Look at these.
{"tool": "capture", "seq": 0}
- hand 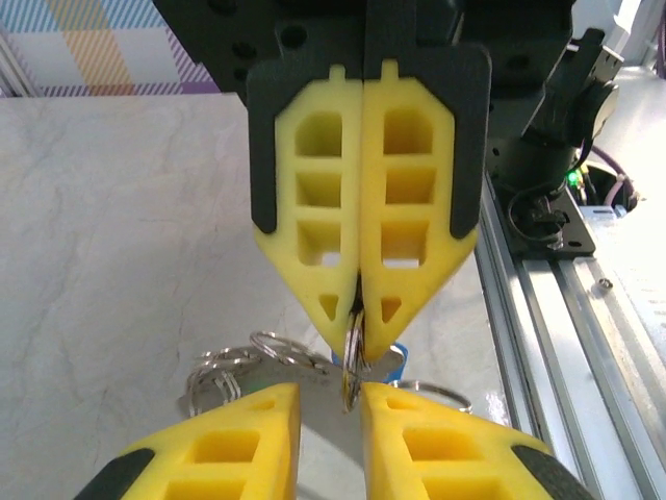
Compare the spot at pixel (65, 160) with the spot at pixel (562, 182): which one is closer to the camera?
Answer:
The spot at pixel (562, 182)
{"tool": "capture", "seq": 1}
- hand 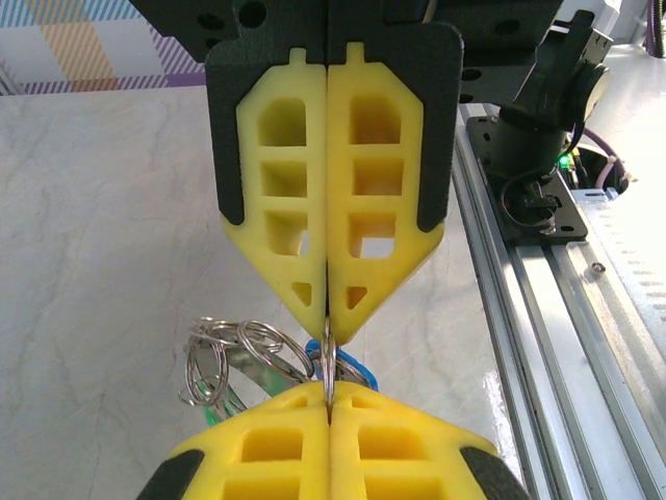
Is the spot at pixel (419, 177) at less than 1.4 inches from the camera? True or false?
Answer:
False
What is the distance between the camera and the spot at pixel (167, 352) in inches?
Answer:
About 12.2 inches
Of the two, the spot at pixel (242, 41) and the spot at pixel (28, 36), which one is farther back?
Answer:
The spot at pixel (28, 36)
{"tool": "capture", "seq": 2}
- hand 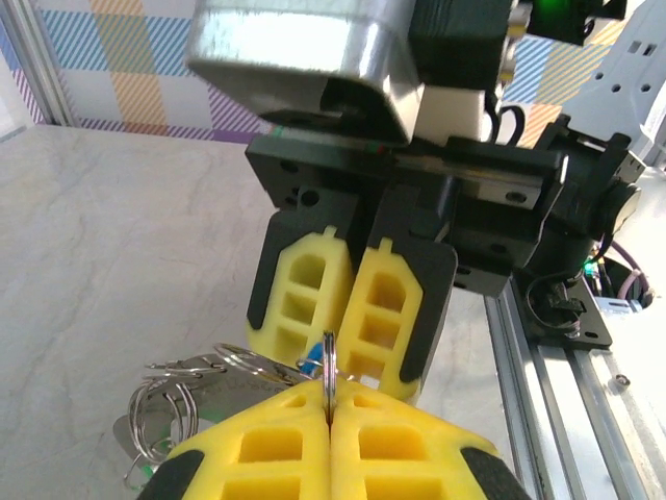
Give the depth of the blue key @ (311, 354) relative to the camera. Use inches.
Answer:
About 4.7 inches
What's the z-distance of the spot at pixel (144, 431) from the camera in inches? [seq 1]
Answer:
About 10.6 inches
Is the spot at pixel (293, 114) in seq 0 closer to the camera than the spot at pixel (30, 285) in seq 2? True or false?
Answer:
True
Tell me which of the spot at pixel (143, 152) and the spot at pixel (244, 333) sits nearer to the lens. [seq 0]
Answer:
The spot at pixel (244, 333)
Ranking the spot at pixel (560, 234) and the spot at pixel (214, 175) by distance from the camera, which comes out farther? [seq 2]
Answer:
The spot at pixel (214, 175)
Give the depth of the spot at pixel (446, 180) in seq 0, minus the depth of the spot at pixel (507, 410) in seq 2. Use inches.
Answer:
-8.6 inches
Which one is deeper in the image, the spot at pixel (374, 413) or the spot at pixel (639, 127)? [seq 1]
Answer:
The spot at pixel (639, 127)
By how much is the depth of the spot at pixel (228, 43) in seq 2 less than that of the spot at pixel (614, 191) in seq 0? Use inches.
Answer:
13.1 inches
